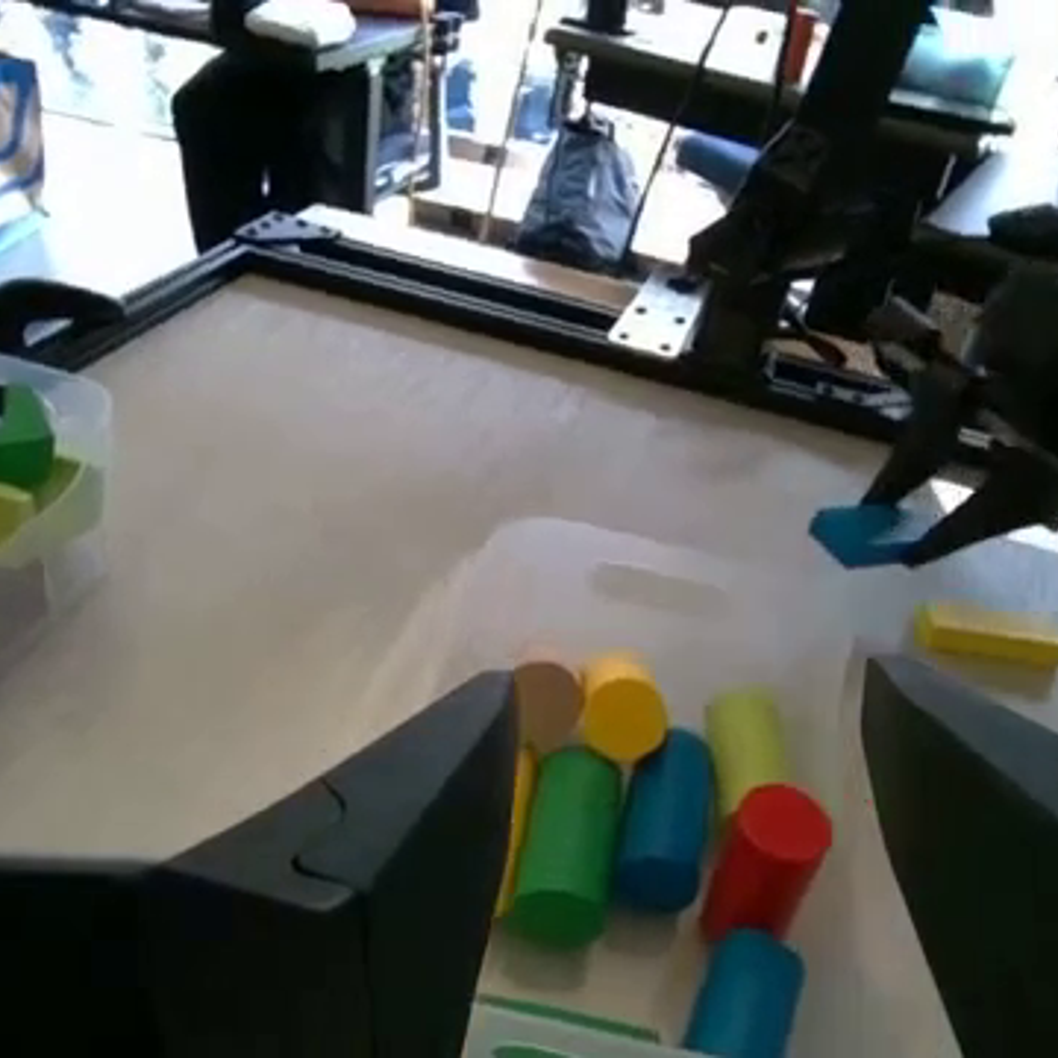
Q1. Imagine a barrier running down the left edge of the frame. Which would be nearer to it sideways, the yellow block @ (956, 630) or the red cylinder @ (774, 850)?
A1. the red cylinder

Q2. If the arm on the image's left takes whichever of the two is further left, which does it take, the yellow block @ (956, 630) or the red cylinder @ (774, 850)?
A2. the red cylinder

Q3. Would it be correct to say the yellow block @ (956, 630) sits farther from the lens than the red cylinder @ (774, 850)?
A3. yes

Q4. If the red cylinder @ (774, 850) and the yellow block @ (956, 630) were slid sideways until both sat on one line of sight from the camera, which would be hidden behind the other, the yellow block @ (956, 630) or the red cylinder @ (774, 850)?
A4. the yellow block

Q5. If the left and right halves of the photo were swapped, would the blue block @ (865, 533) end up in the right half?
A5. no

